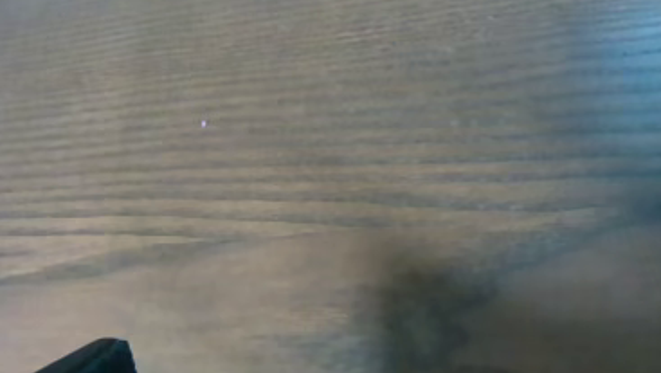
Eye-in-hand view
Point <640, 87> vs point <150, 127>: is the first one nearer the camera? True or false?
True.
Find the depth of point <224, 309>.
20.1cm.
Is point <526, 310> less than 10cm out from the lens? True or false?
False.
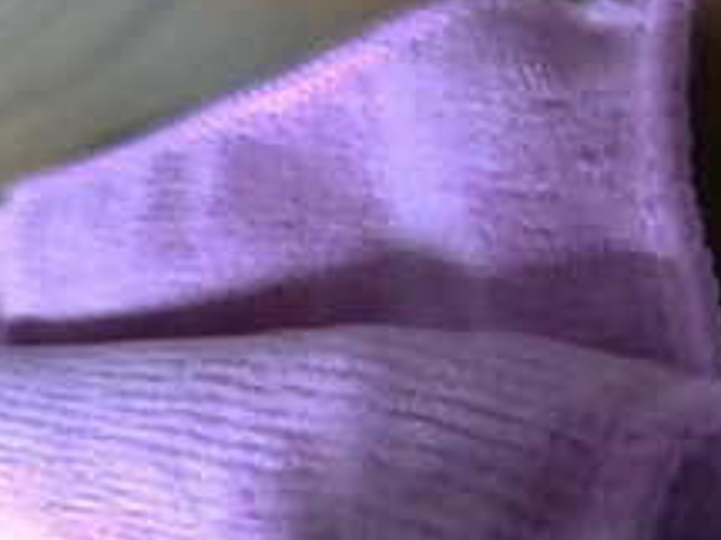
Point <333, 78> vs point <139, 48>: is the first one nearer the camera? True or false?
True.
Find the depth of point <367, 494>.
10.2cm.
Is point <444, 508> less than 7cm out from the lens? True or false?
False.
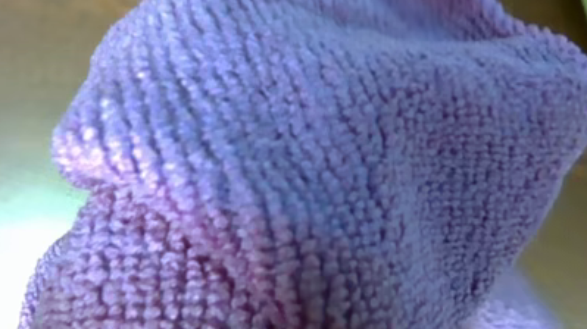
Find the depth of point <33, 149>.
36.0cm.
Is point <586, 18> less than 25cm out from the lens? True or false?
False.
